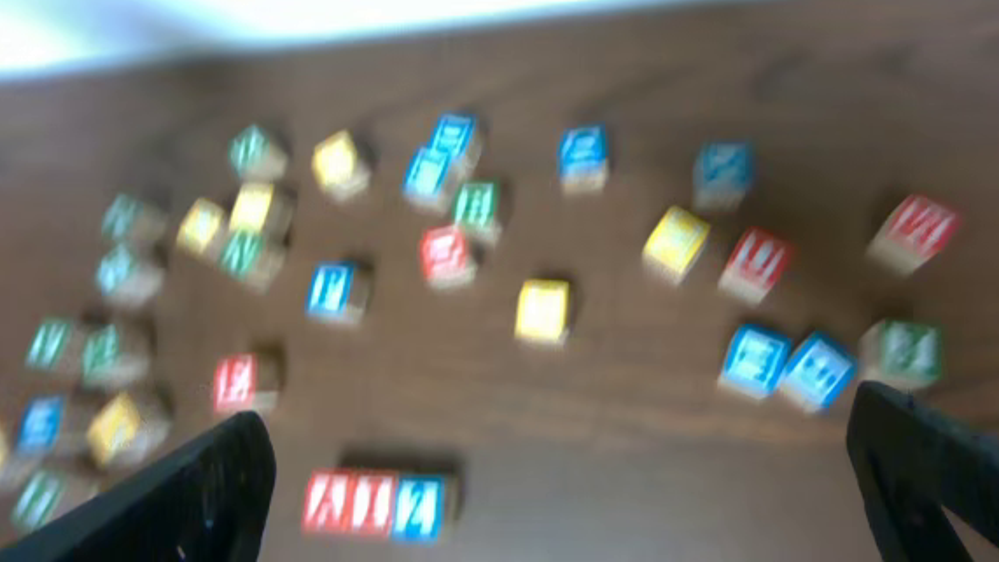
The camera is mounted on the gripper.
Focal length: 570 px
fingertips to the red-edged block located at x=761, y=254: 30 centimeters
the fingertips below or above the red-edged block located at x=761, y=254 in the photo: below
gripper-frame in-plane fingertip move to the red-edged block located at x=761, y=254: 14 centimeters right and 8 centimeters down
